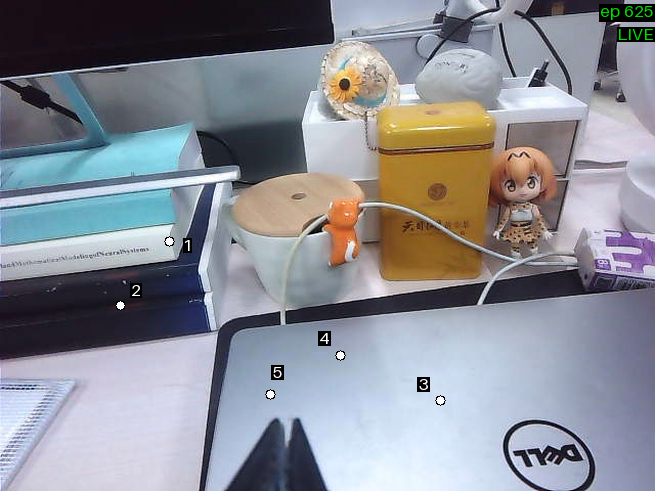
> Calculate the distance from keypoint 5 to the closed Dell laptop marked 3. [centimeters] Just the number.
9.3
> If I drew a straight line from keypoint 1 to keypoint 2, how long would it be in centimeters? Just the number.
5.8
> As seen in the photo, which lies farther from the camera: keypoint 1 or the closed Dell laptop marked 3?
keypoint 1
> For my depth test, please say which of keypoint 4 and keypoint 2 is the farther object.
keypoint 2
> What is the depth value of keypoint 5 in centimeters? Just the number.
26.1
